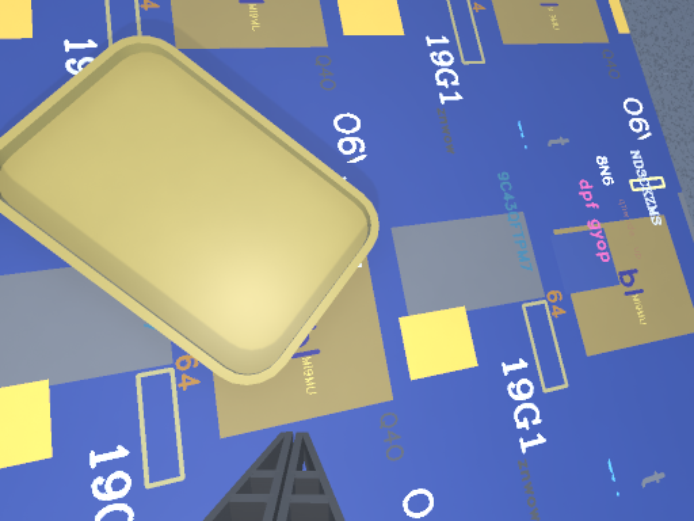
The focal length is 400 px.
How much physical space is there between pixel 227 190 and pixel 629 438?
38.1 centimetres

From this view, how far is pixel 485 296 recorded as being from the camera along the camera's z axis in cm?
32.7

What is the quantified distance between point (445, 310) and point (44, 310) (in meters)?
0.285

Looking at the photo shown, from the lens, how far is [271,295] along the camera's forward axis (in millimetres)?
291

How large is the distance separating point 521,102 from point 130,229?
35.4 centimetres

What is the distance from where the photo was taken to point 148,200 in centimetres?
28.7

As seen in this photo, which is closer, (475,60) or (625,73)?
(475,60)

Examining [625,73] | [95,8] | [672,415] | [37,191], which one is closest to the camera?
[37,191]

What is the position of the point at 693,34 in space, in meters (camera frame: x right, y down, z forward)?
(1.265, -0.824, 1.448)

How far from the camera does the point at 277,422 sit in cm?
27.7

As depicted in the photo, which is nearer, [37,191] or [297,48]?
[37,191]

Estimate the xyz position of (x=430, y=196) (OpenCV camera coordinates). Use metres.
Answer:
(0.071, -0.054, 0.336)

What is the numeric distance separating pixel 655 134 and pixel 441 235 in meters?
0.263

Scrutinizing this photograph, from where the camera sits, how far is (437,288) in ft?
1.051

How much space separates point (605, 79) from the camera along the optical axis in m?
0.400

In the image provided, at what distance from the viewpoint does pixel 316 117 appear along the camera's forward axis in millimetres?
330

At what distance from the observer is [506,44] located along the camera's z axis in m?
0.384
